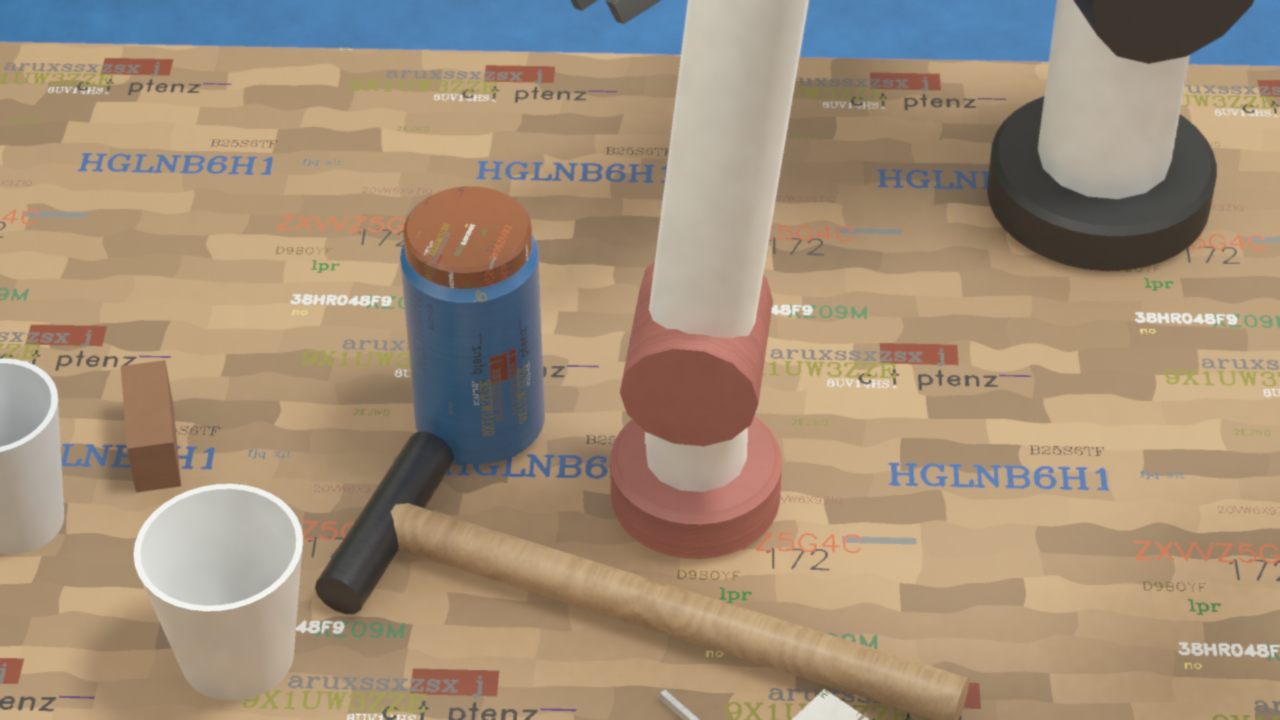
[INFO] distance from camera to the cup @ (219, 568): 1.38 metres
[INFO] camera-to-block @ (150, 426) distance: 1.45 metres
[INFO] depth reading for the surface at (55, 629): 1.39 metres
